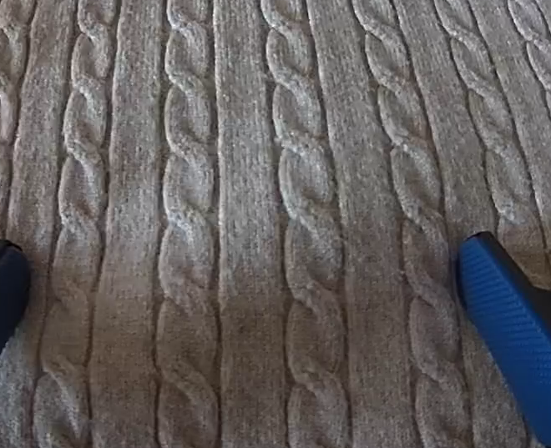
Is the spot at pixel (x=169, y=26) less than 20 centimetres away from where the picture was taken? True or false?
True
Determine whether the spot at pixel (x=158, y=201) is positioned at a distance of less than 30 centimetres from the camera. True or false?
True
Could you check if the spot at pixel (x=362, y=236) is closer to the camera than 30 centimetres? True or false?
True
